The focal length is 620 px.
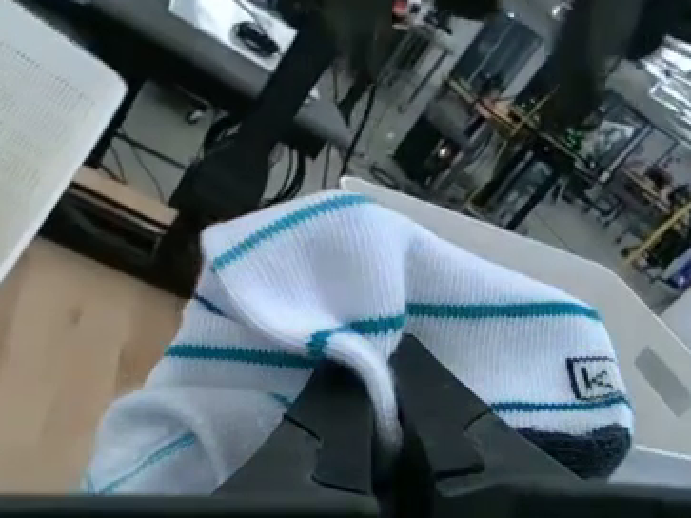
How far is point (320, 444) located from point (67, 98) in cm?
44.8

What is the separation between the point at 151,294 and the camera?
0.643 metres

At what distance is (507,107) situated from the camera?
193.83 inches

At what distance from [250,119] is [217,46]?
465mm

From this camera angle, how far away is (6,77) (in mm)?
430

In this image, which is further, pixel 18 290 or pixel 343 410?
pixel 18 290

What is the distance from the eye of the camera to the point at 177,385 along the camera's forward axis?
0.105 m

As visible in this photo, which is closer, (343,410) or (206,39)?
(343,410)

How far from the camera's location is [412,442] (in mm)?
72

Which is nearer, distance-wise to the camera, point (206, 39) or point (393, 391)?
point (393, 391)

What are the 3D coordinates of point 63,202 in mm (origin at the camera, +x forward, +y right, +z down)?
(612, -291, -58)

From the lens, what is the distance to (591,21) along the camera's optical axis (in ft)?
0.443

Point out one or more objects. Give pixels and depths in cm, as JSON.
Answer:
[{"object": "striped sock", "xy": [349, 355], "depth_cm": 9.0}]

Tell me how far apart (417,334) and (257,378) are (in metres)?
0.031

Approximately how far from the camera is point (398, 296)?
0.347 feet

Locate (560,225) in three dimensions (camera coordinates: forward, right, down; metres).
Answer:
(5.023, 1.688, -0.261)

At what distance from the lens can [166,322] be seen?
2.038 feet

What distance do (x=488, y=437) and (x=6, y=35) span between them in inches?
18.43
